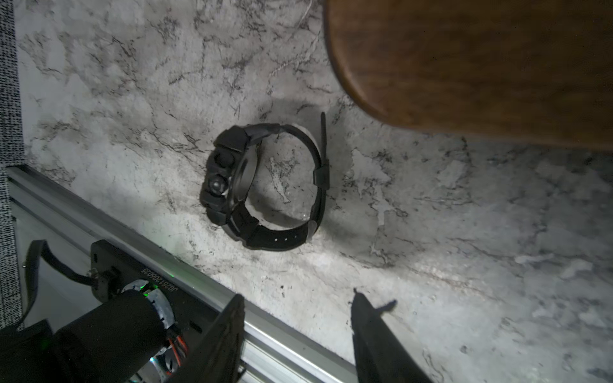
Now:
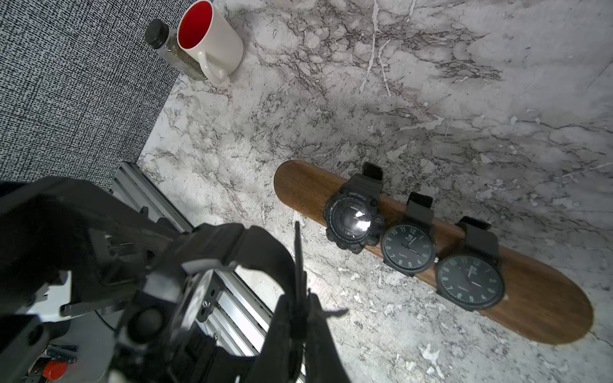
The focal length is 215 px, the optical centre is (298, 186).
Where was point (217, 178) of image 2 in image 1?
[158, 140]
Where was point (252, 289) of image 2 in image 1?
[301, 331]
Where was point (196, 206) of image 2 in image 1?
[143, 204]
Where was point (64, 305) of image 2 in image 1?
moved
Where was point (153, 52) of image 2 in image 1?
out of view
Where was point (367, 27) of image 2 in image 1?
out of view
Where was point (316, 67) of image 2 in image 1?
out of view
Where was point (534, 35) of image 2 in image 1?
out of view
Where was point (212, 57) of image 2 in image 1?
out of view
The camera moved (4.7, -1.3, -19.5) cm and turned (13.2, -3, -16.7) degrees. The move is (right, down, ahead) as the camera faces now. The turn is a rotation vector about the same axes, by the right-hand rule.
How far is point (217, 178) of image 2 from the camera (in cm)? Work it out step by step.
In image 1: (158, 140)
Lens distortion: small
Without the rotation = (158, 140) rotated by (-13.2, 3, 16.7) degrees = (189, 156)
Parallax in x = 189 - 217 = -28 px
Pixels from centre = 189 - 298 = -109 px
Depth = (focal length * move right - pixels from centre * move ahead) / parallax = (215 * 4.7 - (-109) * (-19.5)) / (-28) = (1010.5 - 2125.5) / (-28) = -1115 / (-28) = 39.8 cm
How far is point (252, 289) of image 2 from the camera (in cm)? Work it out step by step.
In image 1: (301, 331)
Lens distortion: small, but non-square pixels can throw off triangulation
Depth ~ 33.1 cm
